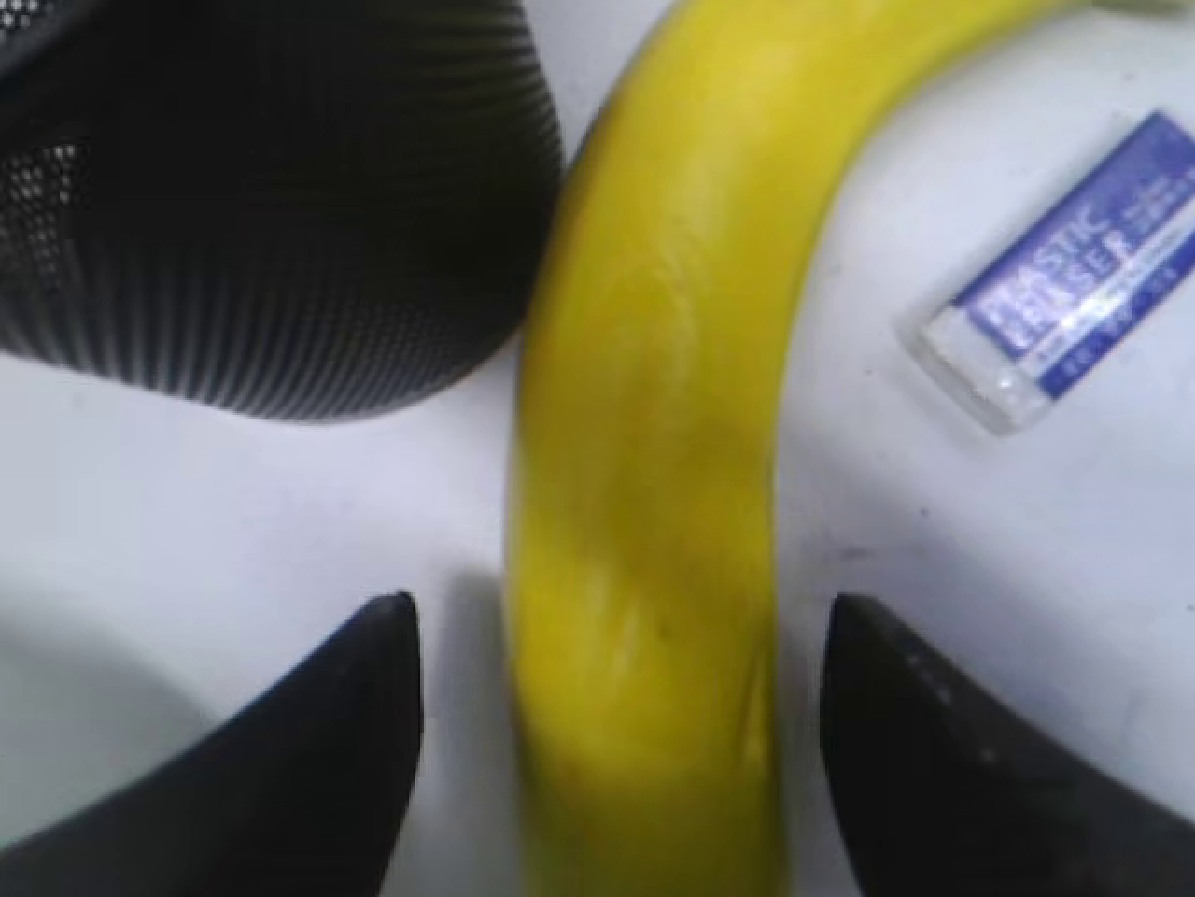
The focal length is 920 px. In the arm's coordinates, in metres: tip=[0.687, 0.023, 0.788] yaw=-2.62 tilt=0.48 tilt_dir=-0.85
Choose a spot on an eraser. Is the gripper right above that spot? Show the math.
Eraser: pixel (1063, 275)
Where the gripper would land: (618, 686)
Error right in the image ≈ 0.062 m
Error up in the image ≈ 0.057 m
Image right, in the arm's axes = (cos(yaw), sin(yaw)) = (cos(-2.62), sin(-2.62)) = (-0.867, -0.498)
Image up, in the arm's axes = (-sin(yaw), cos(yaw)) = (0.498, -0.867)
Move = error right * image right + error up * image up = 0.062 * (-0.867, -0.498) + 0.057 * (0.498, -0.867) = (-0.025, -0.080) m
Goal = tip + move = (0.687, 0.023) + (-0.025, -0.080) = (0.662, -0.057) m
Length of the move = sqrt((-0.025)^2 + (-0.080)^2) = 0.084 m
Lined up (within 0.02 m)? 0.084 >= 0.02, so no
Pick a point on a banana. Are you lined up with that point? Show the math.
Banana: pixel (654, 469)
Where the gripper would land: (618, 686)
Error right in the image ≈ 0.005 m
Error up in the image ≈ 0.027 m
Image right, in the arm's axes = (cos(yaw), sin(yaw)) = (cos(-2.62), sin(-2.62)) = (-0.867, -0.498)
Image up, in the arm's axes = (-sin(yaw), cos(yaw)) = (0.498, -0.867)
Move = error right * image right + error up * image up = 0.005 * (-0.867, -0.498) + 0.027 * (0.498, -0.867) = (0.009, -0.026) m
Goal = tip + move = (0.687, 0.023) + (0.009, -0.026) = (0.696, -0.003) m
Length of the move = sqrt(0.009^2 + (-0.026)^2) = 0.028 m
Lined up (within 0.02 m)? 0.028 >= 0.02, so no
